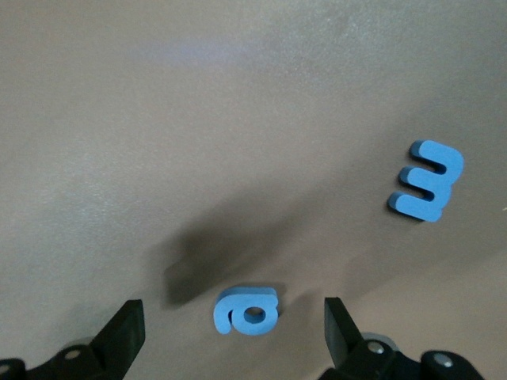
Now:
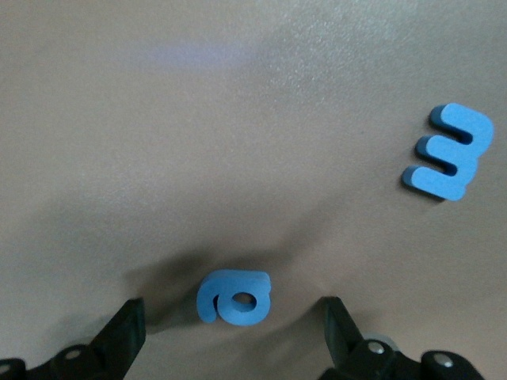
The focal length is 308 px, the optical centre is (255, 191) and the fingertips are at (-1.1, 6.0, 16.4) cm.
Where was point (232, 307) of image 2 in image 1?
[244, 319]
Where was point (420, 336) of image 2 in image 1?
[417, 336]
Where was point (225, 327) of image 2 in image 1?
[238, 336]
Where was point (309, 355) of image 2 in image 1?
[311, 356]
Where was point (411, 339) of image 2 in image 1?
[410, 339]
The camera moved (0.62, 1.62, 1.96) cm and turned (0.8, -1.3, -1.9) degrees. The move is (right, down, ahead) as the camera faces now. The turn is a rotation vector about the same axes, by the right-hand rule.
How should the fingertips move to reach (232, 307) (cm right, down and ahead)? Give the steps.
Same point in image 1: (244, 319)
Lens distortion: small
Without the rotation = (244, 319) rotated by (-0.8, 1.3, 1.9) degrees = (247, 324)
Shift in y = 324 - 307 = 17 px
Pixels from centre = 324 - 191 = 133 px
Depth = (focal length × move down - pixels from centre × move ahead) / shift = (308 × 1.62 - 133 × 1.96) / 17 = (498.96 - 260.68) / 17 = 238.28 / 17 = 14.0 cm
Right of the camera = (x - centre x) × depth / focal length = (232 - 255) × 14.0 / 308 = -1.0 cm
Down from the camera = (y - centre y) × depth / focal length = (307 - 191) × 14.0 / 308 = 5.3 cm
From the fingertips = (right, down, depth) - fingertips = (-1.0, 5.3, 14.0) - (-1.1, 6.0, 16.4) = (0.1, -0.7, -2.4) cm
Would closing now pinch that exact spot? yes
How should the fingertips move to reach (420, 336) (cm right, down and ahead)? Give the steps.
Same point in image 1: (417, 336)
Lens distortion: small, but the point shifts too little to triangulate reliably
Estimated depth ≈ 14.7 cm
Right of the camera = (x - centre x) × depth / focal length = (420 - 255) × 14.7 / 308 = 7.9 cm
Down from the camera = (y - centre y) × depth / focal length = (336 - 191) × 14.7 / 308 = 6.9 cm
From the fingertips = (right, down, depth) - fingertips = (7.9, 6.9, 14.7) - (-1.1, 6.0, 16.4) = (9.0, 0.9, -1.7) cm
Would closing now pinch that exact spot? no
